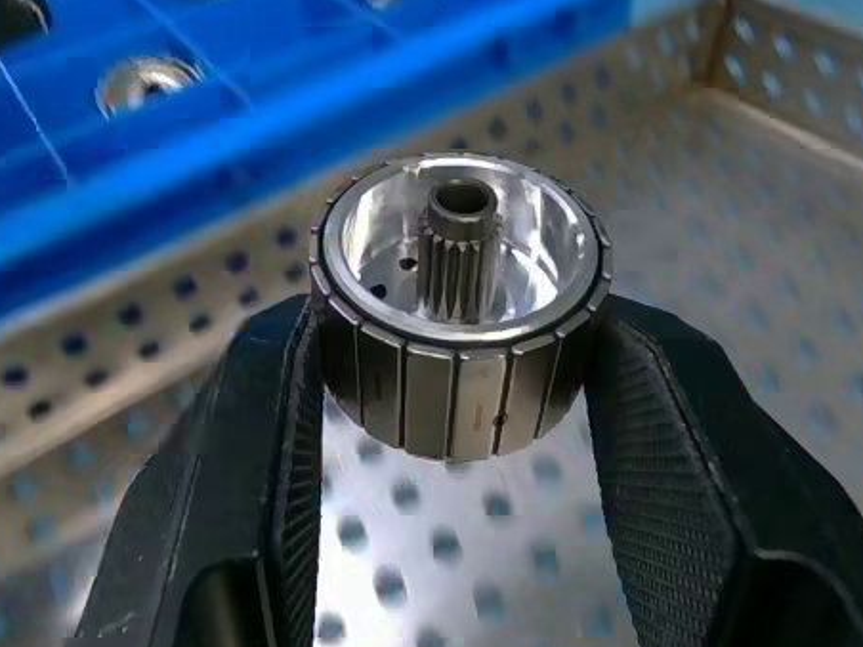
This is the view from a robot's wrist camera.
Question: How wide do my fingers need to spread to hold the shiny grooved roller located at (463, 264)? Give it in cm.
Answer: 3.2

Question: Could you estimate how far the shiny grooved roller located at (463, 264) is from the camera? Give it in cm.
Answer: 8.8

